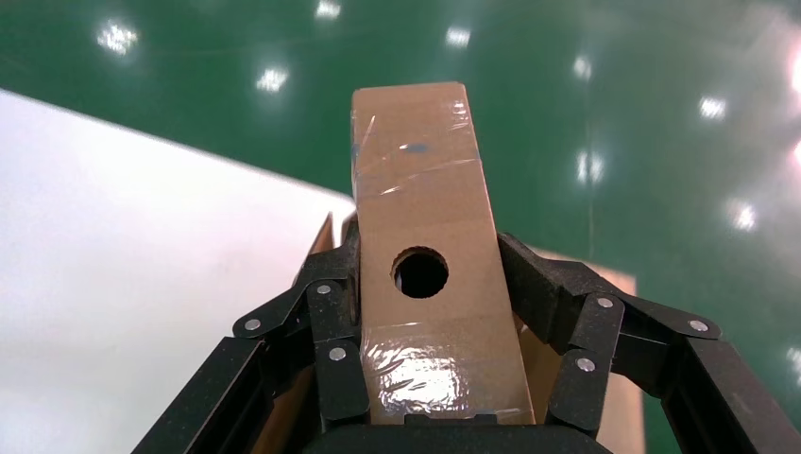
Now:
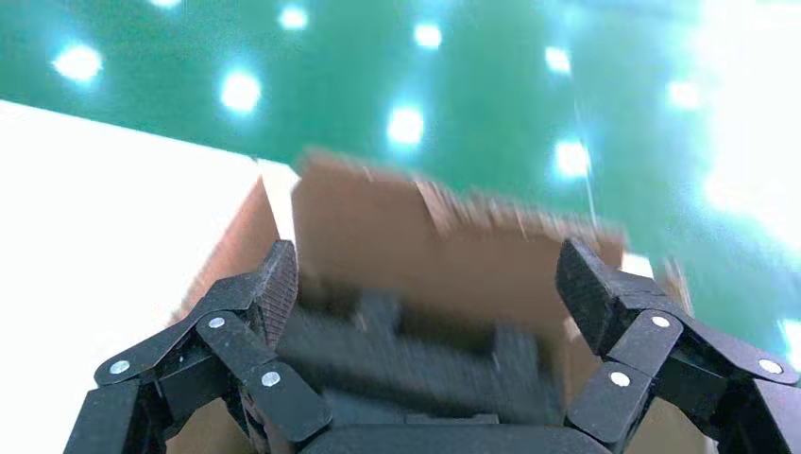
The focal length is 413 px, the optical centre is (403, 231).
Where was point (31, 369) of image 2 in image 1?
[181, 323]
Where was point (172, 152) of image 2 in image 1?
[268, 178]
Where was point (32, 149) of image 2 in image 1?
[173, 168]
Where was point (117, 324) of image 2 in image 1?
[232, 300]
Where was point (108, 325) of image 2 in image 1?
[226, 300]
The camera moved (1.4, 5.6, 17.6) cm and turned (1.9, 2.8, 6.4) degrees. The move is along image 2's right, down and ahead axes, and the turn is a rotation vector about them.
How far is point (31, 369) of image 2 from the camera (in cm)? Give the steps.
Same point in image 1: (181, 323)
Lens distortion: small
Corrected for the turn = (181, 323) rotated by (-1.9, -2.8, -6.4) degrees = (165, 367)
Parallax in x = 165 − 31 = 134 px
Pixels from centre = 165 − 403 = -238 px
Depth = (focal length × move right − pixels from centre × move ahead) / parallax = (413 × 1.4 − (-238) × 17.6) / 134 = (578.2 − (-4188.8)) / 134 = 4767 / 134 = 35.6 cm
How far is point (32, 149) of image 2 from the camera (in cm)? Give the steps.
Same point in image 1: (173, 168)
Lens distortion: small
Corrected for the turn = (173, 168) rotated by (-1.9, -2.8, -6.4) degrees = (142, 208)
Parallax in x = 142 − 32 = 110 px
Pixels from centre = 142 − 403 = -261 px
Depth = (focal length × move right − pixels from centre × move ahead) / parallax = (413 × 1.4 − (-261) × 17.6) / 110 = (578.2 − (-4593.6)) / 110 = 5171.8 / 110 = 47.0 cm
